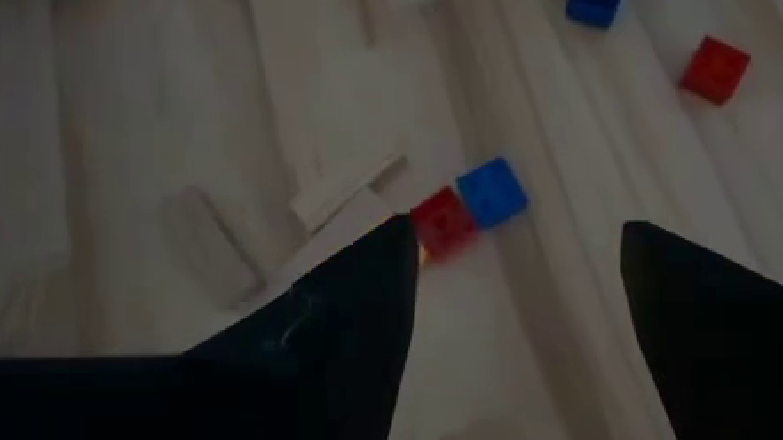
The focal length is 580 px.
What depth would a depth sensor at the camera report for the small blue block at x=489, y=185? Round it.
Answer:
34 centimeters
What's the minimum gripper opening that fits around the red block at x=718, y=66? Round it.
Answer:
3 centimeters
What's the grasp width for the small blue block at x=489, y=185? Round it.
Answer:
3 centimeters
